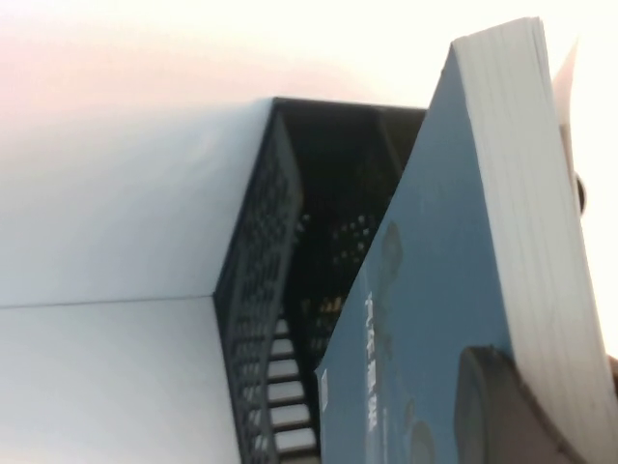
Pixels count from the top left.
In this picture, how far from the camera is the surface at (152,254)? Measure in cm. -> I'd say 56.5 cm.
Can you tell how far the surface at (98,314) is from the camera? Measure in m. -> About 0.619 m.
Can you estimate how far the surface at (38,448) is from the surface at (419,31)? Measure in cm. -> Looks like 47.5 cm.
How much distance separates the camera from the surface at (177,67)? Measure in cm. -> I'd estimate 40.8 cm.
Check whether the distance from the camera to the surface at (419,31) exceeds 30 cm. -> yes
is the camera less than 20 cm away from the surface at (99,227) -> no
